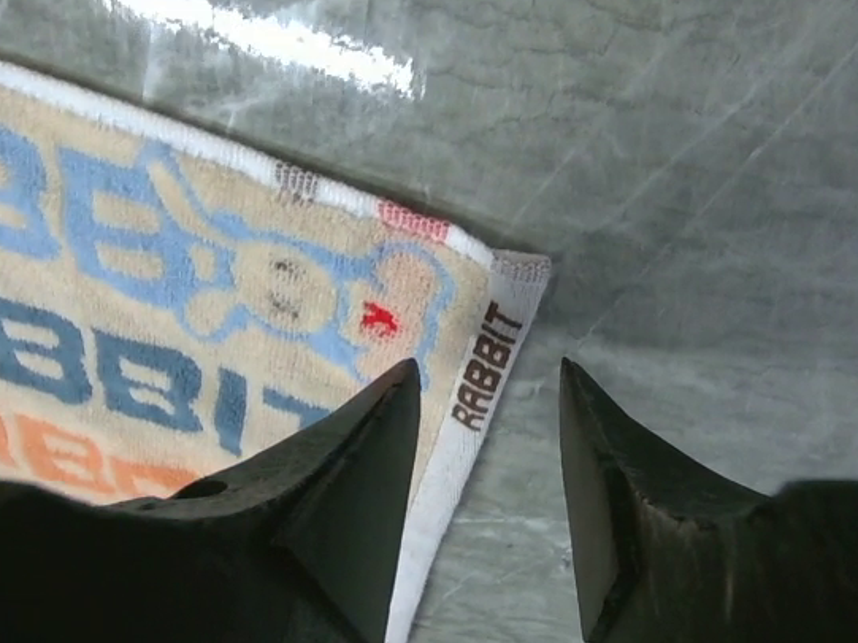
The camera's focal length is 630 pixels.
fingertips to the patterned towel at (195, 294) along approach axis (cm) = 3.2
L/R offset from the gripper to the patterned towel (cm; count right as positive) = -8.4
